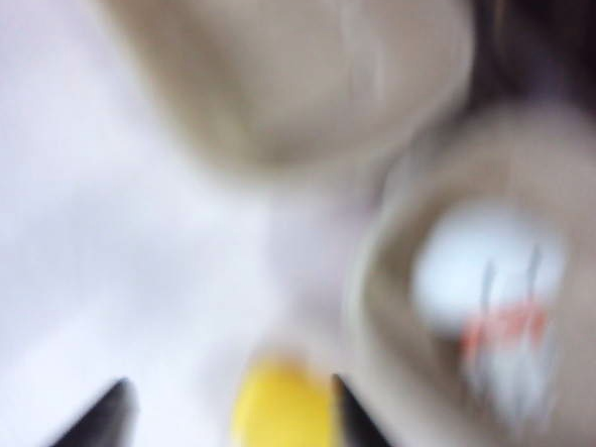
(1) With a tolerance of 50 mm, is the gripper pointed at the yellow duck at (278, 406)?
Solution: No
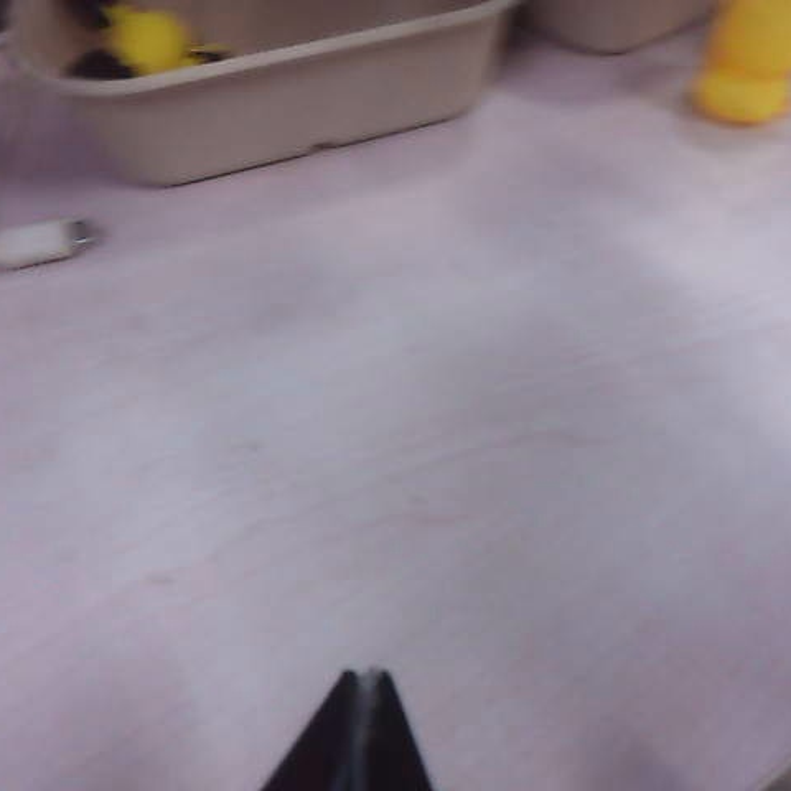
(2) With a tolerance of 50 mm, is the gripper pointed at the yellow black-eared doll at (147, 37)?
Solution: No
